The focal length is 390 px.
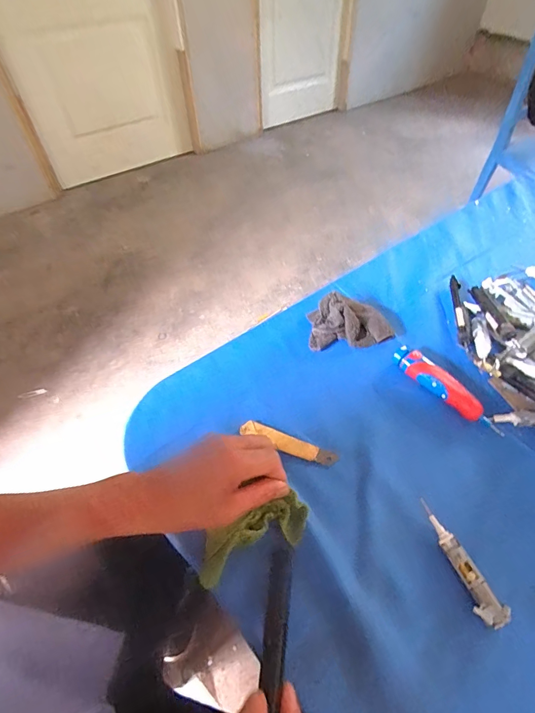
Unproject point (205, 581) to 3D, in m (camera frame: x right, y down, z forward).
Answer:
(-0.054, 0.204, 0.347)

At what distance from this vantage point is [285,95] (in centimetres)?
252.9

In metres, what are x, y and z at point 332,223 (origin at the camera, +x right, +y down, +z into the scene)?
(0.318, -0.625, 1.913)

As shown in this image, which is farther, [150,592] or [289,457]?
[150,592]

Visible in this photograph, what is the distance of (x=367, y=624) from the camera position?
0.317 m

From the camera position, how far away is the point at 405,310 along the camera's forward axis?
1.967ft

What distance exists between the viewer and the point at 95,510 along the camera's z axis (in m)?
0.325

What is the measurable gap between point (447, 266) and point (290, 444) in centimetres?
43.3

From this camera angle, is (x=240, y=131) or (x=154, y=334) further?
(x=240, y=131)

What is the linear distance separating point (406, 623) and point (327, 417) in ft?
0.752

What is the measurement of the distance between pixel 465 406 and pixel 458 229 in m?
0.410

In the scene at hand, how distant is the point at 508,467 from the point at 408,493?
123mm

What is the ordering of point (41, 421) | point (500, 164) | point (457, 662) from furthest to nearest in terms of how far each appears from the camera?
point (500, 164) → point (41, 421) → point (457, 662)

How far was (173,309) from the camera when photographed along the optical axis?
61.43 inches

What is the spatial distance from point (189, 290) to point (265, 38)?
5.190 feet

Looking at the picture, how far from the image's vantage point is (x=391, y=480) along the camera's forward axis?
1.359 ft

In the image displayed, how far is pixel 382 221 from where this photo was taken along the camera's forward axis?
1.996 m

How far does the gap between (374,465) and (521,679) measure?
22.1 centimetres

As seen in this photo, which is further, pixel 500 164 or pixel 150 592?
pixel 500 164

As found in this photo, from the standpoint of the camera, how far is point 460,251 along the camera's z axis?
0.677 meters

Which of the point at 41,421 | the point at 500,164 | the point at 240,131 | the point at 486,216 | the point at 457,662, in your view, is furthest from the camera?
the point at 240,131

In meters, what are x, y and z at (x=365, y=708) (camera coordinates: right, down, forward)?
(0.078, 0.280, 0.284)

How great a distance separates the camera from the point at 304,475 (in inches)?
16.22
